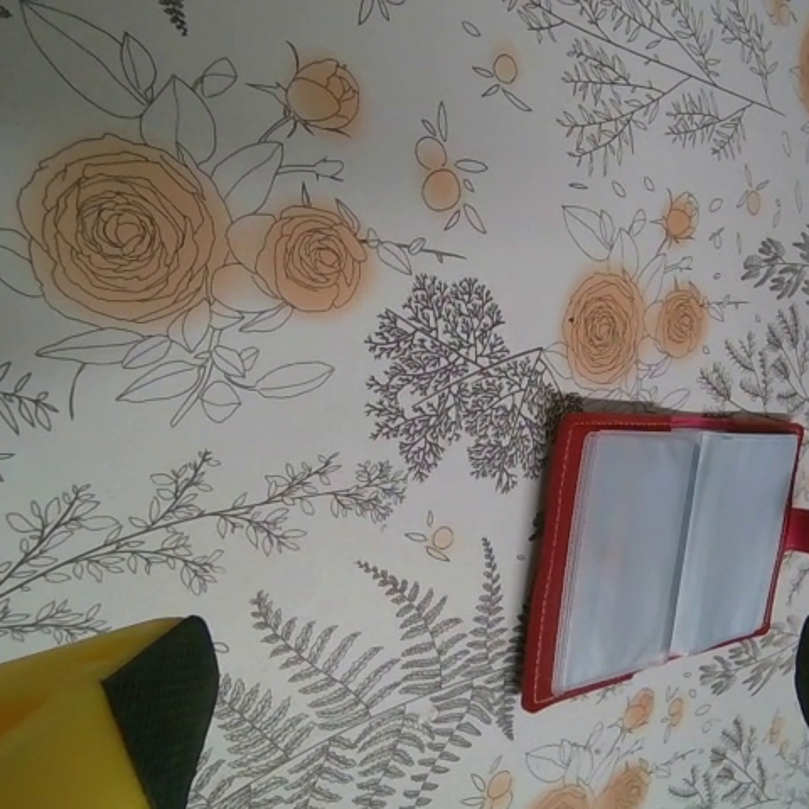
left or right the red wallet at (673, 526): right
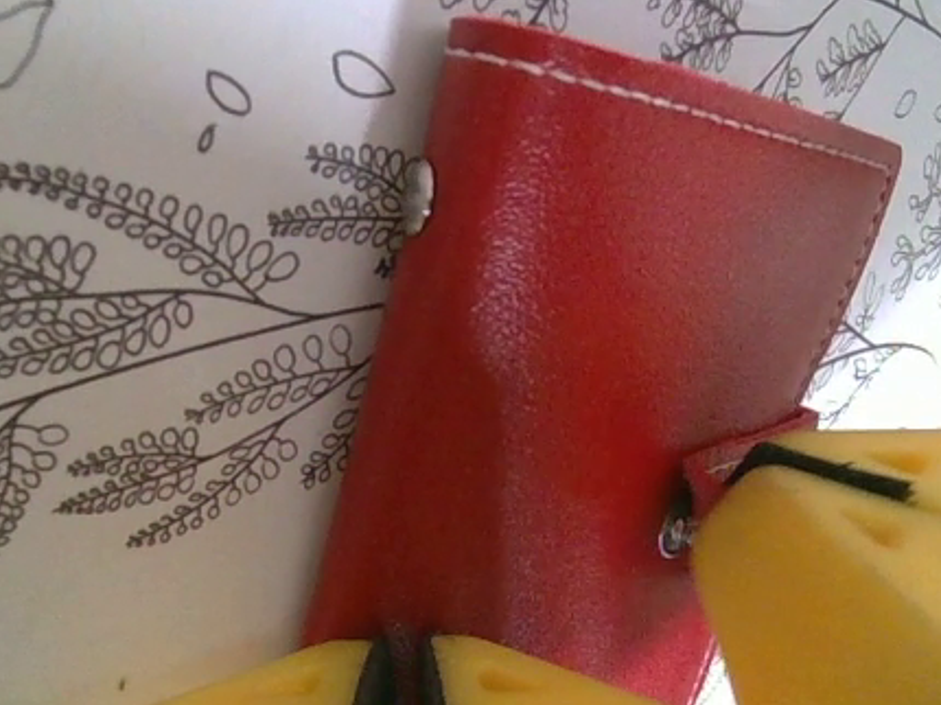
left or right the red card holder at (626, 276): right
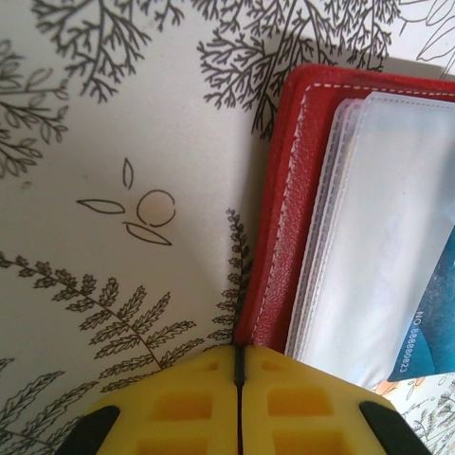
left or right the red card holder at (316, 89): right
